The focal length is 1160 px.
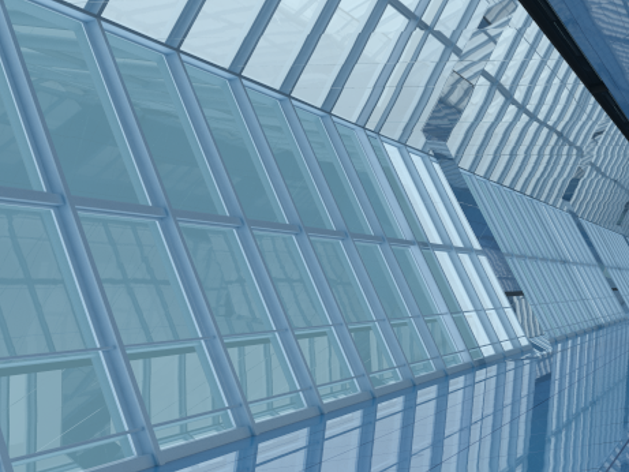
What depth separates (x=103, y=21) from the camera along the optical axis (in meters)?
12.7

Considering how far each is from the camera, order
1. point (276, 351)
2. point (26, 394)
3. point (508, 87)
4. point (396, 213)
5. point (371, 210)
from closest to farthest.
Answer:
point (508, 87), point (371, 210), point (396, 213), point (276, 351), point (26, 394)

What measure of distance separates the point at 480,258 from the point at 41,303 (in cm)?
2032

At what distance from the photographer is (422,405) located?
12217mm

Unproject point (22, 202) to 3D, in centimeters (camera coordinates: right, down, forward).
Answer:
(-242, -29, 987)

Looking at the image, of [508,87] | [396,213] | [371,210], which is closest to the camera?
[508,87]

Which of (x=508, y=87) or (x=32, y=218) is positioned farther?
(x=32, y=218)

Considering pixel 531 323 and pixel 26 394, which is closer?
pixel 531 323

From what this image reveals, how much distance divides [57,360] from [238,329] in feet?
24.5

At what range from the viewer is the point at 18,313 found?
38986 millimetres

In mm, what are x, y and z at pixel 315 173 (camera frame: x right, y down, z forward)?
(19, -963, 18099)

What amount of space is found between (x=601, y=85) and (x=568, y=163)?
11.0m

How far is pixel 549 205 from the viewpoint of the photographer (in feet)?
132

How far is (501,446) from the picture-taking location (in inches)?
278

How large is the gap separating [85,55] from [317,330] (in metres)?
14.2

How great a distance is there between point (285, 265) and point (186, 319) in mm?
3293

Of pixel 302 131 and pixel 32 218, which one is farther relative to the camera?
pixel 32 218

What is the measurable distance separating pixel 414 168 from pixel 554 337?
10148 mm

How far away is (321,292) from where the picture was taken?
52.1 ft

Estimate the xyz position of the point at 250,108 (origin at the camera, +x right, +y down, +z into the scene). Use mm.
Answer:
(-904, -1772, 16332)

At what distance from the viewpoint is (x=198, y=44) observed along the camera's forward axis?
14.1 metres

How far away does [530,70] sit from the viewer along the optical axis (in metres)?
15.1

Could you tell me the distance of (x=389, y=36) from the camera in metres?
13.1
